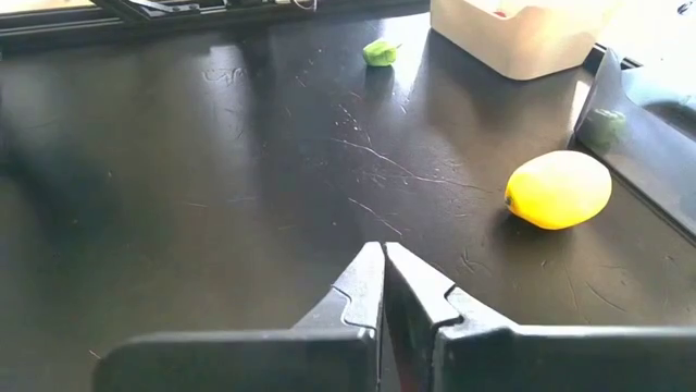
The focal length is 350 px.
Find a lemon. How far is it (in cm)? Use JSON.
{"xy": [558, 187], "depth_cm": 22.9}
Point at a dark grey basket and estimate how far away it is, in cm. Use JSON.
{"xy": [642, 120], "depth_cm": 26.3}
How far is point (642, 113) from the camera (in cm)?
26.3
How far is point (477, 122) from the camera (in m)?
0.340
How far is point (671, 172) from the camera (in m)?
0.251
